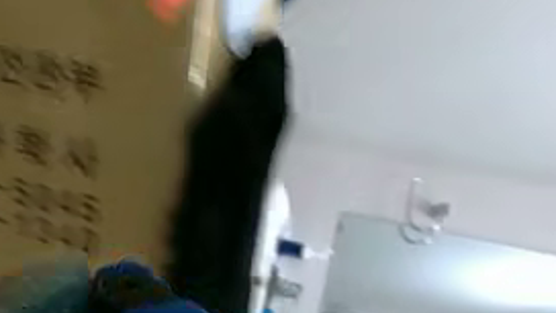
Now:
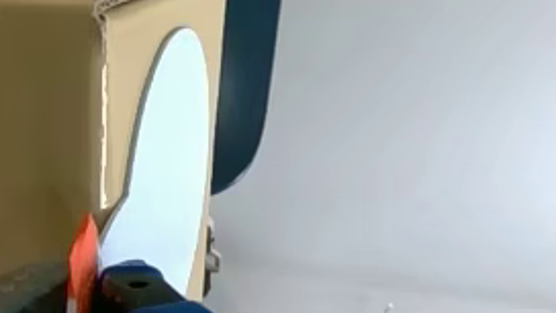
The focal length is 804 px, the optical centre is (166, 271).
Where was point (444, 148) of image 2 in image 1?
[491, 13]
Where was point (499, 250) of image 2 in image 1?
[535, 128]
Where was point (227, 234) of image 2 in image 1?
hidden
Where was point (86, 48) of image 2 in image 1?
out of view
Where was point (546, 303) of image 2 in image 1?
out of view
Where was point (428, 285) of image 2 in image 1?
[457, 161]
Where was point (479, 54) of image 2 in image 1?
out of view
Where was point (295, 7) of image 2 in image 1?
out of view
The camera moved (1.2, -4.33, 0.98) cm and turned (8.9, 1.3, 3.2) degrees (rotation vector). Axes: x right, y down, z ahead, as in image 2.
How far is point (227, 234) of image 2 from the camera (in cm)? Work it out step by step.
Same point in image 1: hidden, so can't triangulate
Depth ≈ 252.4 cm
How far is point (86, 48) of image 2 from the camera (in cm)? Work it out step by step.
Same point in image 1: out of view, so can't triangulate
Depth ≈ 11.4 cm
